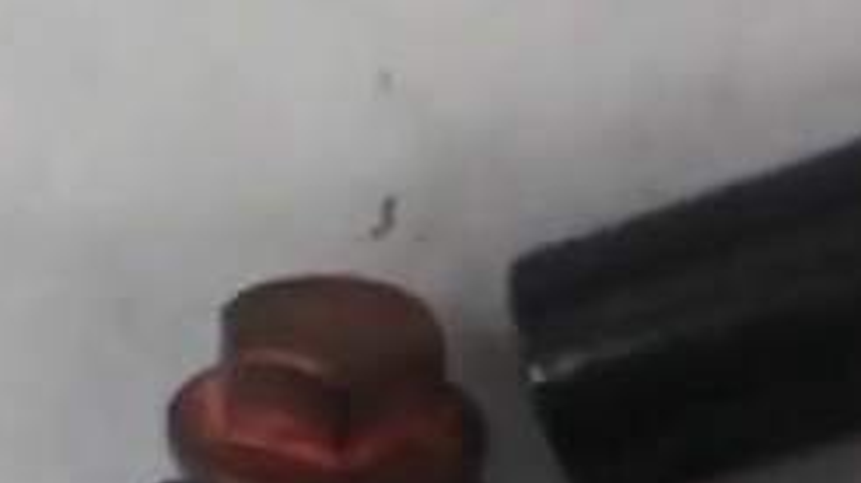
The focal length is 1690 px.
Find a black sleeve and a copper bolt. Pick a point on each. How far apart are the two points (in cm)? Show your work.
Black sleeve: at (817, 295), depth ≈ 10.3 cm
Copper bolt: at (323, 397), depth ≈ 9.9 cm
Offset across the image ≈ 3.0 cm
Depth offset = 10.3 - 9.9 = 0.4 cm
Total distance = √(offset across the image² + depth offset²) = √(3.0² + 0.4²) = 3.0 cm
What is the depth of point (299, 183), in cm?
12.4
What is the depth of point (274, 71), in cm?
12.3
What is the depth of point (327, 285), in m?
0.11
